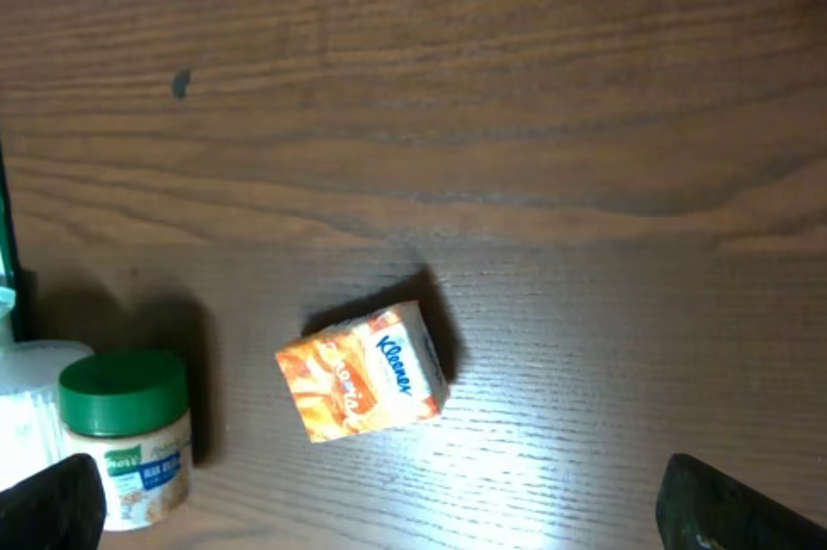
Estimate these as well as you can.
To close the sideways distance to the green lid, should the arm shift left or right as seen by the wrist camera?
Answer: left
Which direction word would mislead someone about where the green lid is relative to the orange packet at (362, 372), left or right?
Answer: right
